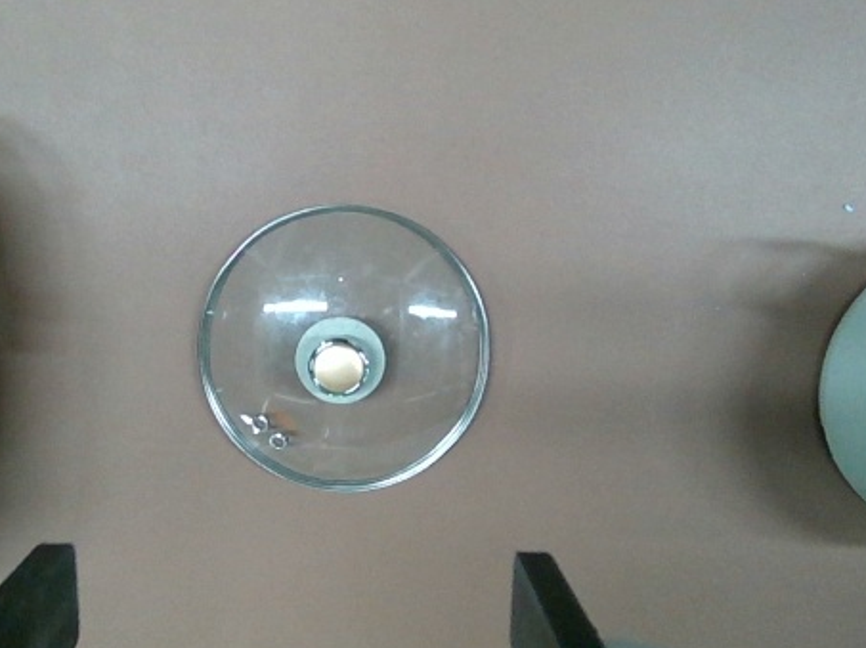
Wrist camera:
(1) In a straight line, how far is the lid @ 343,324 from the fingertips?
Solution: approximately 0.424 m
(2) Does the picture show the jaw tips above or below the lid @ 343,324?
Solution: below
